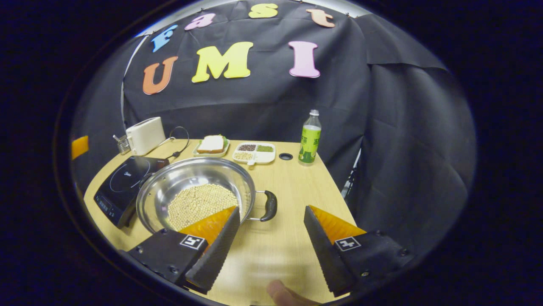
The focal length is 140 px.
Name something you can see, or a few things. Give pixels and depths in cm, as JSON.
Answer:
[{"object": "pot", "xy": [191, 174], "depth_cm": 31.7}]

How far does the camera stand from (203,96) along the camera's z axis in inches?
25.27

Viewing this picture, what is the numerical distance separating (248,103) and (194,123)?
1.159ft

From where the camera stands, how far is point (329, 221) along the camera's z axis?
101 millimetres

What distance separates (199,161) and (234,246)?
25.2 cm

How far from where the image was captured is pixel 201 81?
0.598 meters

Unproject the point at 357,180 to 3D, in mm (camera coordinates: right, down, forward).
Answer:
(557, 178, 764)

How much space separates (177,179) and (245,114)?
541mm

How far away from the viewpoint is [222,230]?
89mm

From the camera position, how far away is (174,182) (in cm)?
28.5

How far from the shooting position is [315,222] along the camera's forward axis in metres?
0.104

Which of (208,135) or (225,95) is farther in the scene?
(208,135)

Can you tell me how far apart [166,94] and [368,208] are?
1439mm

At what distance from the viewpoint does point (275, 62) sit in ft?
1.883

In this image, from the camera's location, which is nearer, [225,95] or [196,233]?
[196,233]

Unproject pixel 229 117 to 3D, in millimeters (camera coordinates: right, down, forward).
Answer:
(-240, -249, 709)

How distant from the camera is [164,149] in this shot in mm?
508

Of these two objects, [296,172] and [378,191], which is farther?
[378,191]
